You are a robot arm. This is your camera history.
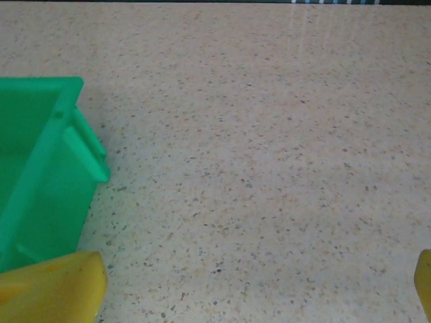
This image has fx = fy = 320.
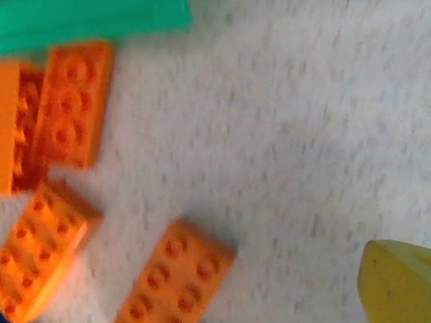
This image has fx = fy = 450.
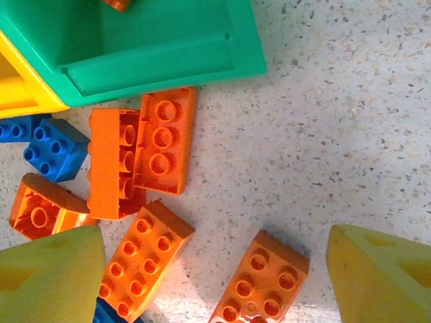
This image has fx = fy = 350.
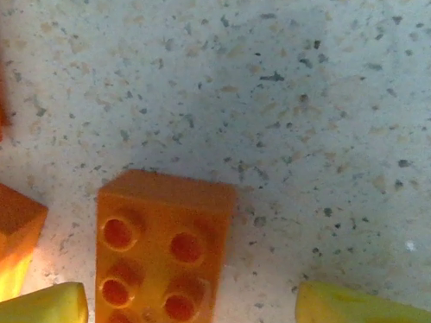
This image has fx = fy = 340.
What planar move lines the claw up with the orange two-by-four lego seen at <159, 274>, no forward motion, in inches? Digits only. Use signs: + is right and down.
-0.3, -0.6
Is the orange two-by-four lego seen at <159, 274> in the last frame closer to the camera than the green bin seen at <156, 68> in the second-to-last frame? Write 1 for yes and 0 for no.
1
